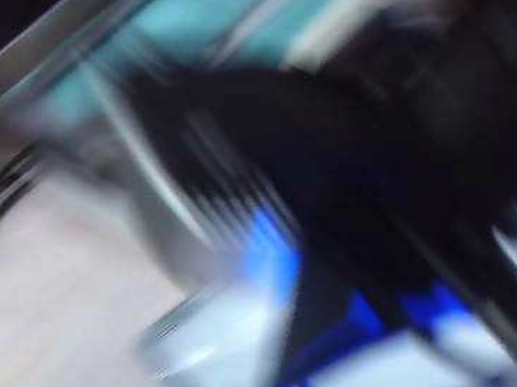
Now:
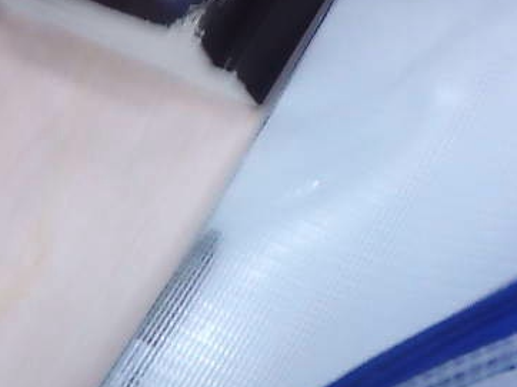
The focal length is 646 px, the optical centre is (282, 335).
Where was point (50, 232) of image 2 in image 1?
[51, 341]
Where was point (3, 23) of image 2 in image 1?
[46, 210]
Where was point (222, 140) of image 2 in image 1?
[177, 294]
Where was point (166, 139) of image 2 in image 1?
[141, 290]
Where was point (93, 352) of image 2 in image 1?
out of view
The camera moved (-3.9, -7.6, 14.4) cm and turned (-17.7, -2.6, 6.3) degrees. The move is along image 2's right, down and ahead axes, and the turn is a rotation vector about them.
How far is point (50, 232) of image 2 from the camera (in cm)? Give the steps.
Match in image 1: (51, 341)
Lens distortion: small
Corrected for the turn = (51, 341) rotated by (17.7, 2.6, -6.3) degrees = (66, 162)
Parallax in y = 162 - 232 = -70 px
Pixels from centre = 162 - 335 = -173 px
Depth = (focal length × move down - pixels from centre × move ahead) / parallax = (646 × (-7.6) - (-173) × 14.4) / (-70) = (-4909.6 - (-2491.2)) / (-70) = -2418.4 / (-70) = 34.5 cm
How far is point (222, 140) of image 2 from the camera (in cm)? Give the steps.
Match in image 1: (177, 294)
Lens distortion: small
Corrected for the turn = (177, 294) rotated by (17.7, 2.6, -6.3) degrees = (185, 96)
Parallax in y = 96 - 140 = -44 px
Pixels from centre = 96 - 335 = -239 px
Depth = (focal length × move down - pixels from centre × move ahead) / parallax = (646 × (-7.6) - (-239) × 14.4) / (-44) = (-4909.6 - (-3441.6)) / (-44) = -1468 / (-44) = 33.4 cm
